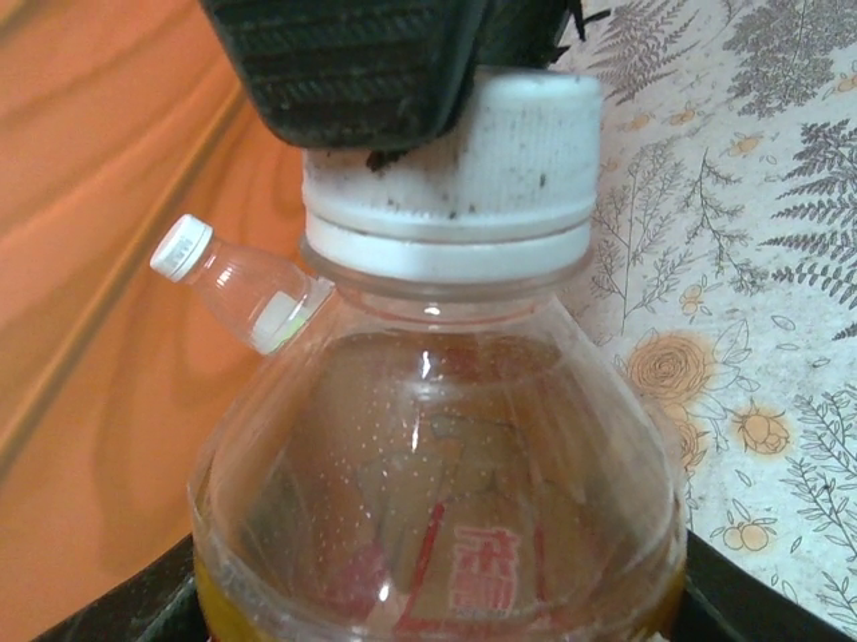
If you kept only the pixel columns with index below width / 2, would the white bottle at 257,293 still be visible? yes
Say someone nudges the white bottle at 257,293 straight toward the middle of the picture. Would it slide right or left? right
